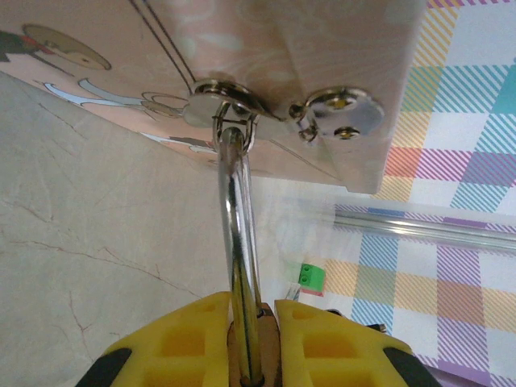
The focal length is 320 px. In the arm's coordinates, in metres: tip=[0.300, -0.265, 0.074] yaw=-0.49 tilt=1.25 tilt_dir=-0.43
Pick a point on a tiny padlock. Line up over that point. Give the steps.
Tiny padlock: at (238, 218)
Spot straight below the gripper: (102, 277)
Error right in the image ~ -0.017 m (measured in the arm's xy plane; from this camera angle, the point appears right of the landing spot)
Error up in the image ~ 0.040 m
Image right, in the arm's axes = (cos(yaw), sin(yaw)) = (cos(-0.49), sin(-0.49)) = (0.882, -0.471)
Image up, in the arm's axes = (-sin(yaw), cos(yaw)) = (0.471, 0.882)
Move = error right * image right + error up * image up = -0.017 * (0.882, -0.471) + 0.040 * (0.471, 0.882) = (0.004, 0.043) m
Target = tip + move = (0.300, -0.265) + (0.004, 0.043) = (0.304, -0.222) m
Distance to move = sqrt(0.004**2 + 0.043**2) = 0.043 m
Lined up before moving (within 0.02 m)? 0.043 >= 0.02, so no
